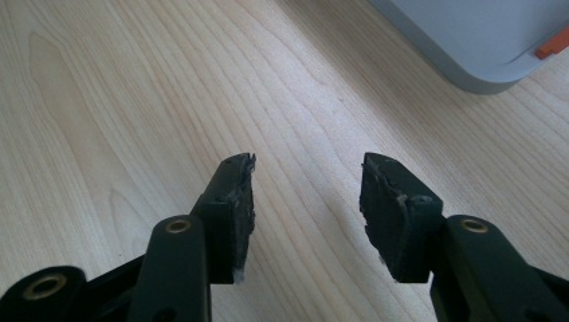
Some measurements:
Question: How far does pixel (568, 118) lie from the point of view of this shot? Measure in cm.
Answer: Roughly 14.3 cm from the viewpoint.

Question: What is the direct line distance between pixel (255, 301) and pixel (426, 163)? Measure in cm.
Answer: Straight line: 10.7 cm.

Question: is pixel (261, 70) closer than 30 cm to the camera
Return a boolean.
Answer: True

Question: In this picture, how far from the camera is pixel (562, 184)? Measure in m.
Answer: Approximately 0.136 m.

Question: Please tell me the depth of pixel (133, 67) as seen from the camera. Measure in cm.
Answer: Its depth is about 17.7 cm.

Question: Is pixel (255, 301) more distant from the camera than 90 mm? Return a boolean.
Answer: True

